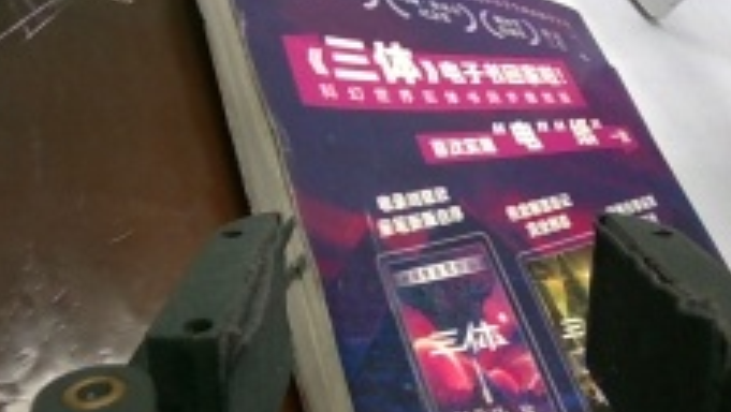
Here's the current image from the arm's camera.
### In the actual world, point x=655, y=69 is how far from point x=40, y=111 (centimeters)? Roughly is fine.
Approximately 31 cm.

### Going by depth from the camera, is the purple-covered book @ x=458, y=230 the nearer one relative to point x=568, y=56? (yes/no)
yes

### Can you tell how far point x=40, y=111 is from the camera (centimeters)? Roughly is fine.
Close to 16 cm.

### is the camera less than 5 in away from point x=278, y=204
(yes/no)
no

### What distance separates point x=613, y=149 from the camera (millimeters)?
About 255 mm.

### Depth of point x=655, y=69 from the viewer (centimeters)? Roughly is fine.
About 36 cm from the camera.

